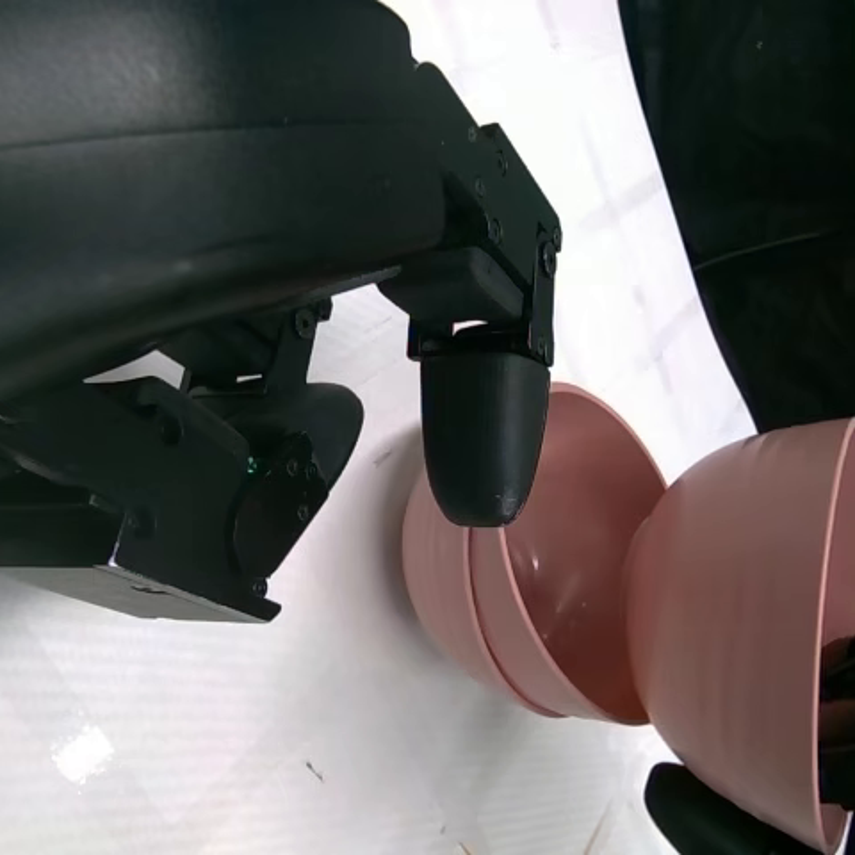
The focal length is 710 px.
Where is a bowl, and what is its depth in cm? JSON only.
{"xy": [549, 578], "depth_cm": 31.2}
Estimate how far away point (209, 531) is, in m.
0.100
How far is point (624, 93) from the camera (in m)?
0.480
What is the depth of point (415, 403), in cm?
29.4
